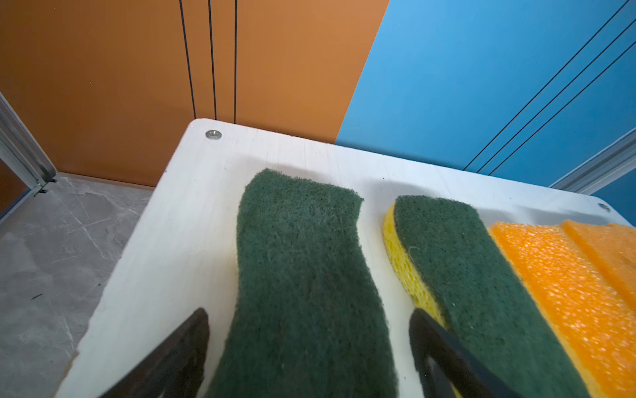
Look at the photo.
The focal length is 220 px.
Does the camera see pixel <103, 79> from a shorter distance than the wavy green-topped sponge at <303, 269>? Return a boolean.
False

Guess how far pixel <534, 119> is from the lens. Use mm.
Approx. 438 millimetres.

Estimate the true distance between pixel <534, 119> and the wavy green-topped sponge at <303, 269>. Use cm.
Approx. 58.4 centimetres.

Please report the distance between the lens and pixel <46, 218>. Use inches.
Approx. 17.0 inches.

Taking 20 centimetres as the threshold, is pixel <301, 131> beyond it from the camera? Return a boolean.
True

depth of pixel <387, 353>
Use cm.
Approx. 8.9 centimetres.

